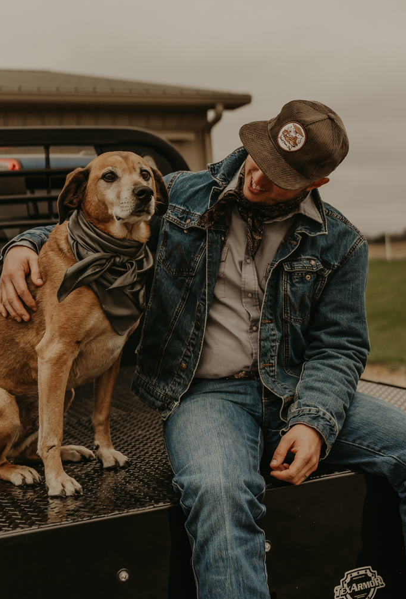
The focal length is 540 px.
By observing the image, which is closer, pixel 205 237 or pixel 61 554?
pixel 61 554

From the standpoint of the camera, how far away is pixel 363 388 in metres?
3.04

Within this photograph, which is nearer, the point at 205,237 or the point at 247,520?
the point at 247,520

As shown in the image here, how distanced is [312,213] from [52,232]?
1085 mm

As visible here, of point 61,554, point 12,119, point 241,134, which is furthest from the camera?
point 12,119

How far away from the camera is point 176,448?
6.16ft

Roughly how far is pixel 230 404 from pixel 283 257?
63 cm

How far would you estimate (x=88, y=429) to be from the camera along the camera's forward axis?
102 inches

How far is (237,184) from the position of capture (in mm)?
2205

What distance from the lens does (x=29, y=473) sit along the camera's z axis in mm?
2007

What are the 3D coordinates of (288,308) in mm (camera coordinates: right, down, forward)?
(353, 36, 2217)

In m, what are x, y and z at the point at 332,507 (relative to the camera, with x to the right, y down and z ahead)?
(0.43, 0.69, 1.77)

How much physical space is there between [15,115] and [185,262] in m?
8.79

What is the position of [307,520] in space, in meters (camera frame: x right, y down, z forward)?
(0.33, 0.71, 1.72)

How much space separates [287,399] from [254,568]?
2.36ft

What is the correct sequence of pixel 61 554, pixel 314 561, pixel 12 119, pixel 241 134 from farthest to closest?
pixel 12 119 → pixel 241 134 → pixel 314 561 → pixel 61 554

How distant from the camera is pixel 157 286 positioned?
89.3 inches

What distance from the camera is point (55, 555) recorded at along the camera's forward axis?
4.77ft

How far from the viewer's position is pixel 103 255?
2038mm

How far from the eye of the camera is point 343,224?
230 centimetres

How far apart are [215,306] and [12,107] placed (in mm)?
8636

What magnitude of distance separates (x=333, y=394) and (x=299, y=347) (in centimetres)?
33
